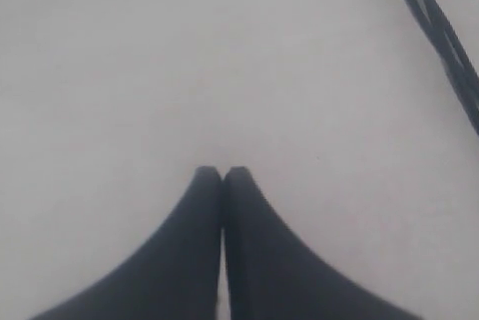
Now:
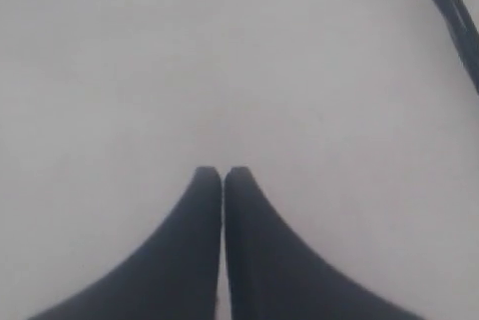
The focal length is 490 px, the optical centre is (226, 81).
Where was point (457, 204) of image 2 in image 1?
[460, 244]
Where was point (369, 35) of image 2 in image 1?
[366, 72]
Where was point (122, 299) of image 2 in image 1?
on the gripper
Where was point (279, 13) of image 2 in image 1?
[277, 51]
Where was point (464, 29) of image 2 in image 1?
[460, 65]
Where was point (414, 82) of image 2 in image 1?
[412, 119]
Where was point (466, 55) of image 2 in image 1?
[463, 92]
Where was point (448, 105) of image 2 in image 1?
[447, 142]
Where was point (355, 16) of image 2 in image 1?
[352, 53]
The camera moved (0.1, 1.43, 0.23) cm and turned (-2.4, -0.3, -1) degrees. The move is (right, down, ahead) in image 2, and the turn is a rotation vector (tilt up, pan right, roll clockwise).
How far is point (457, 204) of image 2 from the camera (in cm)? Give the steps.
Match in image 1: (460, 244)
Lens distortion: small
With the camera's turn undone = (460, 244) rotated by (2.4, 0.3, 1) degrees = (457, 226)
Shift in y = 226 - 204 = 22 px
Pixels from centre = 226 - 81 = 145 px
Depth = (focal length * move down - pixels from centre * move ahead) / shift = (490 * 1.43 - 145 * 0.23) / 22 = (700.7 - 33.35) / 22 = 667.35 / 22 = 30.3 cm
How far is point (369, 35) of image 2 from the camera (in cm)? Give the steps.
Match in image 1: (366, 72)
Lens distortion: small
With the camera's turn undone = (366, 72) rotated by (2.4, 0.3, 1) degrees = (369, 54)
Shift in y = 54 - 35 = 19 px
Pixels from centre = 54 - 81 = -27 px
Depth = (focal length * move down - pixels from centre * move ahead) / shift = (490 * 1.43 - (-27) * 0.23) / 19 = (700.7 - (-6.21)) / 19 = 706.91 / 19 = 37.2 cm
